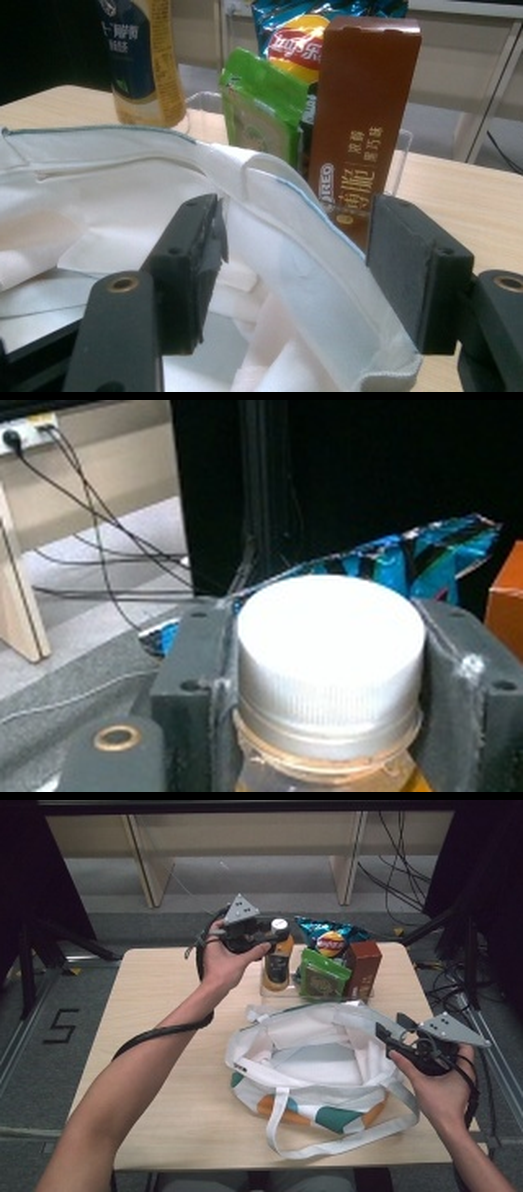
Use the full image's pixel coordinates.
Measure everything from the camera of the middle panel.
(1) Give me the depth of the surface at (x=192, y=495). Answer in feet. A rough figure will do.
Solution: 4 feet.
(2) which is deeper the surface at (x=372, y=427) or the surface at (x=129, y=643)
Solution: The surface at (x=129, y=643).
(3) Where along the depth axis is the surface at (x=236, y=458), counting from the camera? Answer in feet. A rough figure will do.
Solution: 4 feet.
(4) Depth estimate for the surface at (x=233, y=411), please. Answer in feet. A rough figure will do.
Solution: 4 feet.
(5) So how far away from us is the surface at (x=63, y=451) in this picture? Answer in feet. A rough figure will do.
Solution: 5 feet.
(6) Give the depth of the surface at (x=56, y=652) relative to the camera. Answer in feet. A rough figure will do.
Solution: 6 feet.
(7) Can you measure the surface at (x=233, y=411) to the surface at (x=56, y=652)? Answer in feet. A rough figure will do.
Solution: 3 feet.
